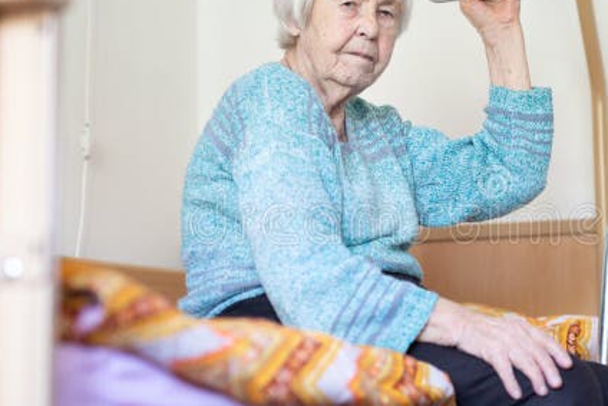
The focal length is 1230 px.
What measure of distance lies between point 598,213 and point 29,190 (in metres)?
1.70

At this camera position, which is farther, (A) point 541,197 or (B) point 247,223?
(A) point 541,197

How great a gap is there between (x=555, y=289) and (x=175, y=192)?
0.85 meters

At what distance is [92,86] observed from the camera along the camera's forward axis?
94.9 inches

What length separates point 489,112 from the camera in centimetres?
183

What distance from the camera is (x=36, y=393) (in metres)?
0.77

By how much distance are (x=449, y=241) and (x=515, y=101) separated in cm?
70

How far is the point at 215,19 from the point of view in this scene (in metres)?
2.81

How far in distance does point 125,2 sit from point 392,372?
1523 millimetres

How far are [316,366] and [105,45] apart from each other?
147 cm

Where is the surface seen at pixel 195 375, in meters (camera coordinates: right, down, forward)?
(-0.09, 0.14, 1.04)

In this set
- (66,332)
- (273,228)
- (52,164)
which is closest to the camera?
(52,164)

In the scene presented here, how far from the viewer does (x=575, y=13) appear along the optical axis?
2.47 metres

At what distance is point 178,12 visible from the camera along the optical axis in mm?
2747

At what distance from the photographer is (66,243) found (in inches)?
92.4

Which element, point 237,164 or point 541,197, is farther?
point 541,197

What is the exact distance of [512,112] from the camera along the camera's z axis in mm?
1804

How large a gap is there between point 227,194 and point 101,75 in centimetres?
98

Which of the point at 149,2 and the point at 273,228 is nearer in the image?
the point at 273,228

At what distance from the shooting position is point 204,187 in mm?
1560

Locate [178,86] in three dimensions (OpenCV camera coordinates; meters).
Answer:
(-0.27, -0.25, 2.72)

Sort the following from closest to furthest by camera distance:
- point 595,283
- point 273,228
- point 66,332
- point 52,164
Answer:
point 52,164
point 66,332
point 273,228
point 595,283

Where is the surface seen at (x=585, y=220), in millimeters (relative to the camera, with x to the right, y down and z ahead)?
(547, 33, 2353)
